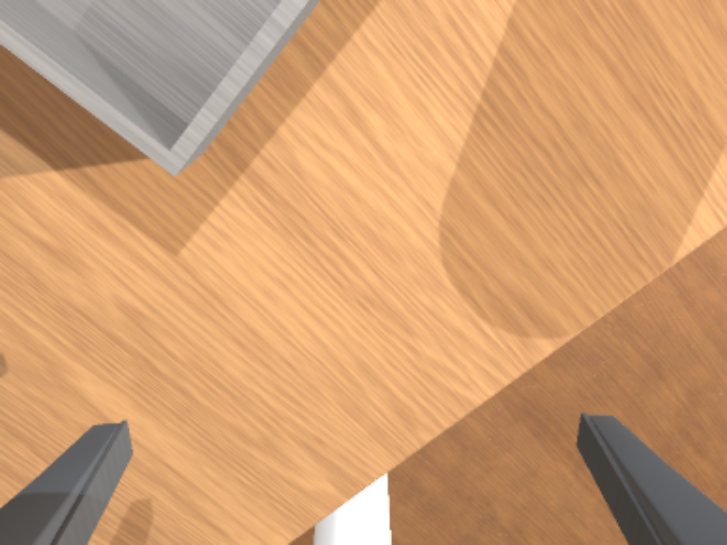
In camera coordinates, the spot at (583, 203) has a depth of 181 mm.
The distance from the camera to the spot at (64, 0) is 158 mm.
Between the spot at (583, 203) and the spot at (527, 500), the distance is 1145 mm.
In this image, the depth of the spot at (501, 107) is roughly 171 mm.
